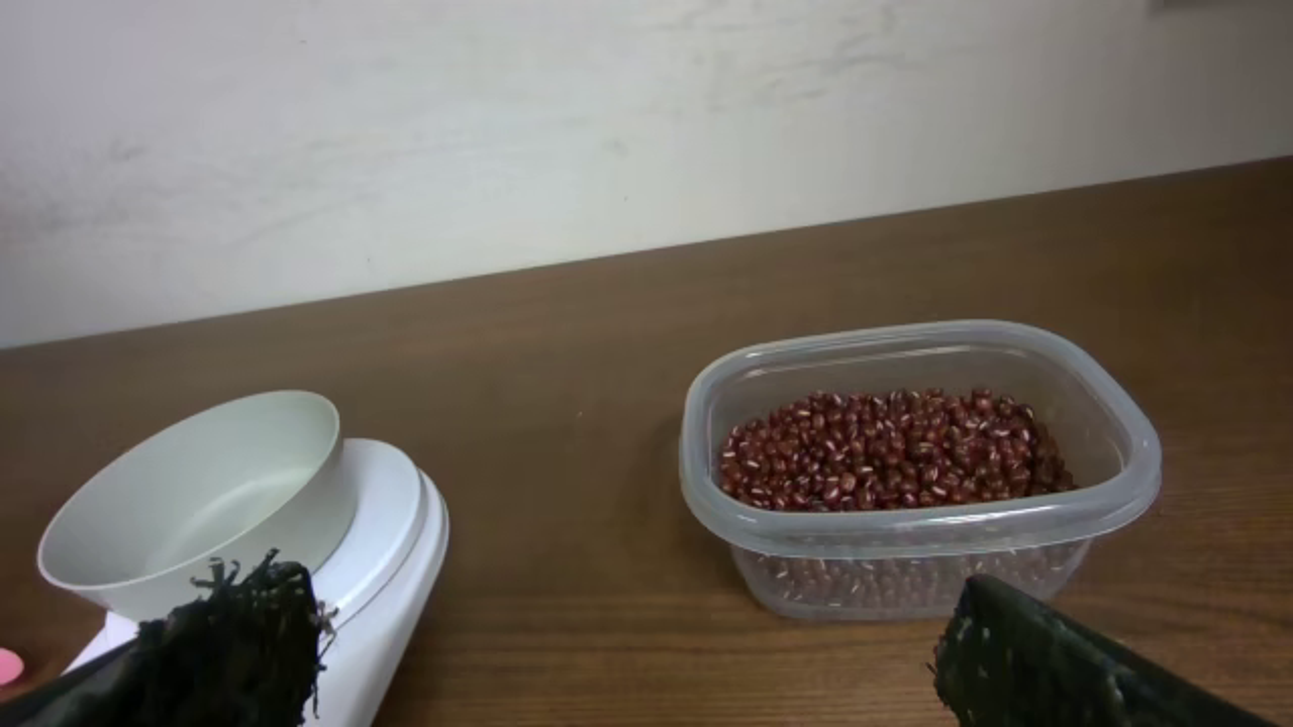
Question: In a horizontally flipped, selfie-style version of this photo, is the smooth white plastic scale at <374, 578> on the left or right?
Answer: right

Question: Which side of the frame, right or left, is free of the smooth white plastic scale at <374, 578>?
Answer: right

